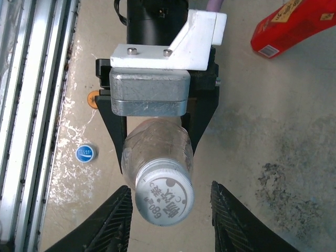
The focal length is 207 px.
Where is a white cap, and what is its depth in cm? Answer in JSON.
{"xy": [164, 198], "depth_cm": 9.8}
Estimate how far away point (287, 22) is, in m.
0.29
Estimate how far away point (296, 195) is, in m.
0.40
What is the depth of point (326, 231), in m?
0.41
